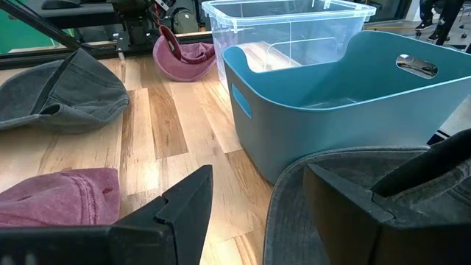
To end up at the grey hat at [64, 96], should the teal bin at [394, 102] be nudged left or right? left
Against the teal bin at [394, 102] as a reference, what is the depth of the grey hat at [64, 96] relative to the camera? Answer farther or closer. farther
